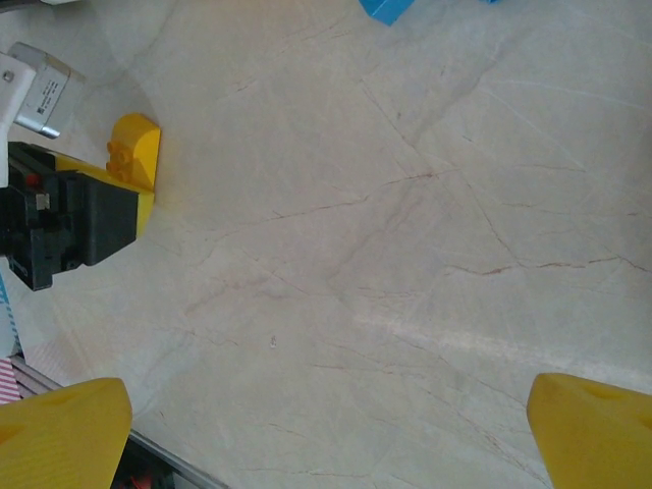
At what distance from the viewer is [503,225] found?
176 mm

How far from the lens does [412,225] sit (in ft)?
0.66

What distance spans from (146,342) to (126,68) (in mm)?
240

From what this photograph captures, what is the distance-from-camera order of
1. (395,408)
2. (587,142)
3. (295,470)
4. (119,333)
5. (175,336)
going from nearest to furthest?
(587,142)
(395,408)
(295,470)
(175,336)
(119,333)

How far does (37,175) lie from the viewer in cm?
22.7

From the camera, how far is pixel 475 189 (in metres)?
0.18

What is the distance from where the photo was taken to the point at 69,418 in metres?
0.07

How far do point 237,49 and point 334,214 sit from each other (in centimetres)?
11.3

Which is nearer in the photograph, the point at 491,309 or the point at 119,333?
the point at 491,309

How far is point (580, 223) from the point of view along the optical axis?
159 millimetres

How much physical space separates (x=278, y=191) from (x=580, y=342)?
17.2cm

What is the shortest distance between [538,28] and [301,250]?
15.8 centimetres

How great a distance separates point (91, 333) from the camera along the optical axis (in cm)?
44.5

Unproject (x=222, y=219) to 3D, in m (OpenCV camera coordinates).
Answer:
(-0.068, -0.018, 0.277)

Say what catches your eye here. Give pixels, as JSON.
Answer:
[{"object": "blue lego", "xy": [390, 9]}]

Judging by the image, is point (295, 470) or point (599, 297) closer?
point (599, 297)

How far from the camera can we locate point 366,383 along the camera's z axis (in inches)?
9.51

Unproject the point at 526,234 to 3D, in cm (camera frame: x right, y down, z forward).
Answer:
(8.8, -0.5, 17.2)
